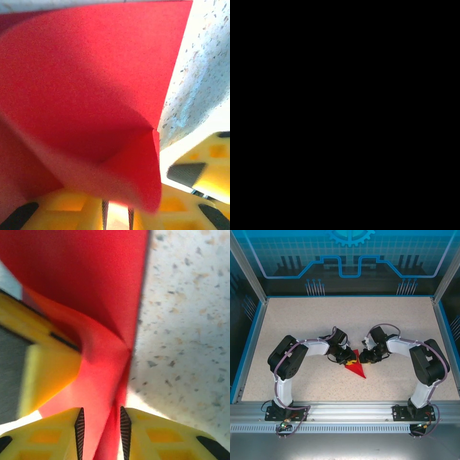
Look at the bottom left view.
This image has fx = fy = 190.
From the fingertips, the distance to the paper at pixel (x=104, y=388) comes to 2.1 cm.
